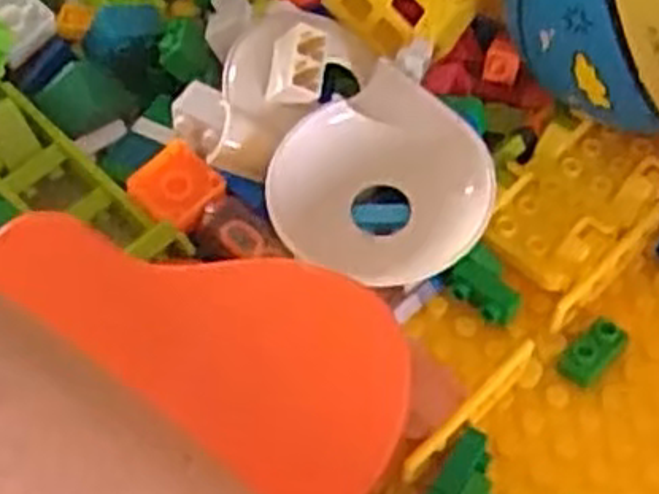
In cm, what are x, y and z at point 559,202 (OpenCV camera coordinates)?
(10.2, -2.0, 49.1)

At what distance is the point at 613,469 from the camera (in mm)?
444

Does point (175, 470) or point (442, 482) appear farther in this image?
point (442, 482)

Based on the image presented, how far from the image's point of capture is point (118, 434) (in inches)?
8.99

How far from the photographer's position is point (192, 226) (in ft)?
1.561

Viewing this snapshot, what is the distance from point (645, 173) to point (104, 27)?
28.4cm

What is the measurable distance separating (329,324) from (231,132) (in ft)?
0.406

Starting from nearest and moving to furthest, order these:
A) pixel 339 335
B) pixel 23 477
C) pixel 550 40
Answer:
pixel 23 477
pixel 339 335
pixel 550 40

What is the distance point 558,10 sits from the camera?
452 mm

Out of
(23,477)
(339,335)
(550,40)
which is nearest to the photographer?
(23,477)

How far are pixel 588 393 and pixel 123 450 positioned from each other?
11.00 inches

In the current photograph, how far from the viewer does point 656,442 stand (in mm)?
447

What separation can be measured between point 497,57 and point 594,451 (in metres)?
0.195

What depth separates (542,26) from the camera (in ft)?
1.516

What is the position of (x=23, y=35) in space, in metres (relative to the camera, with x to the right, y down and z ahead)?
(-0.152, -0.105, 0.525)

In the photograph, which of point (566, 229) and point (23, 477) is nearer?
point (23, 477)

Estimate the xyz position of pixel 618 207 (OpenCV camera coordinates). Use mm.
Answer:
(128, -18, 494)

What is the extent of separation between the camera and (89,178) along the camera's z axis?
0.510 metres

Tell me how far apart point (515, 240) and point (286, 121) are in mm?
113

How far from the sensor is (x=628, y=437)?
44.9 cm

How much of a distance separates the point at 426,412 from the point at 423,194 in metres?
0.097

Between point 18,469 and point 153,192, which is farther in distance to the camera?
point 153,192

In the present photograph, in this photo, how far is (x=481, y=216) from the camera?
452mm
